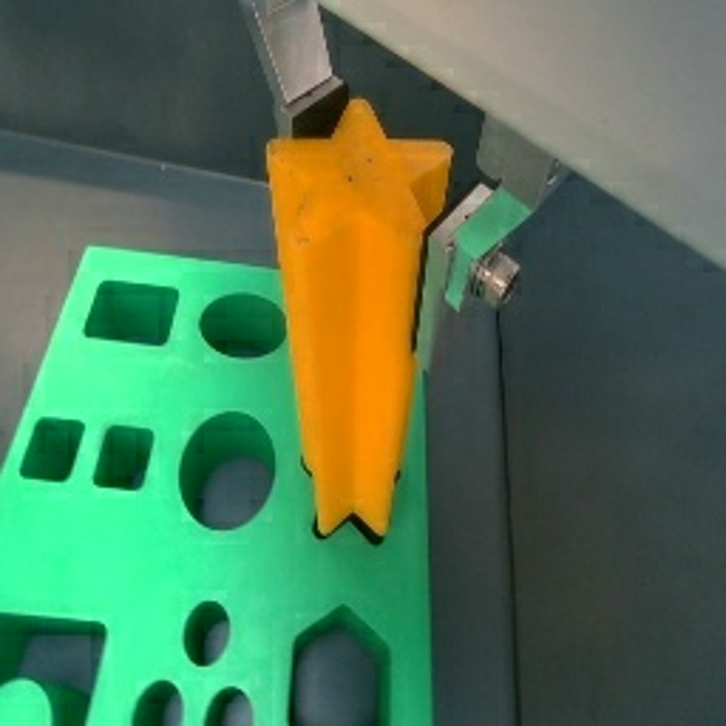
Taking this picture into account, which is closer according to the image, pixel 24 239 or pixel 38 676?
pixel 38 676

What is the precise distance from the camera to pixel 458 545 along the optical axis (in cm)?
29.1

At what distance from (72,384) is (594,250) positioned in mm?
353

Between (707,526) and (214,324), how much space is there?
0.295 m

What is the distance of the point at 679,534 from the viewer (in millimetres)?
227

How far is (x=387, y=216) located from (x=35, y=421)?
0.235 m

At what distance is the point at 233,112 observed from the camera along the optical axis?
377 millimetres

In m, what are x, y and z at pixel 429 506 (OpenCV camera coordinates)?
(0.051, 0.073, 0.300)

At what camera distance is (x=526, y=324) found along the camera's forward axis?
0.344 m

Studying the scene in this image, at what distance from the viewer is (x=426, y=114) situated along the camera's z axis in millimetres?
358

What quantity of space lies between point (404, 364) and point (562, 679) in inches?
7.53

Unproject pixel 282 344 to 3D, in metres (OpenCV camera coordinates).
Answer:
(-0.046, -0.009, 0.281)

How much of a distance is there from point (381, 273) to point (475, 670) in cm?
22.0

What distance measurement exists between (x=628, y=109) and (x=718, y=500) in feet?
0.748

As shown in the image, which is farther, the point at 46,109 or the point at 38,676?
the point at 46,109

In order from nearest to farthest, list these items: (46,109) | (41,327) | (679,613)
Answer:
(679,613) < (41,327) < (46,109)

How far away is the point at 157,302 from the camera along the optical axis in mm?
299

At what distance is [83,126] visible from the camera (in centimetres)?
39.4

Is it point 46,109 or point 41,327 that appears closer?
point 41,327

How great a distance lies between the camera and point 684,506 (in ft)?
0.751

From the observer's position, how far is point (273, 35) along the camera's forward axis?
0.123m

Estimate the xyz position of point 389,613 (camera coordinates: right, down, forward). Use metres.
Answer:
(0.018, 0.096, 0.224)

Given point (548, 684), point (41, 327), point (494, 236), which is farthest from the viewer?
point (41, 327)
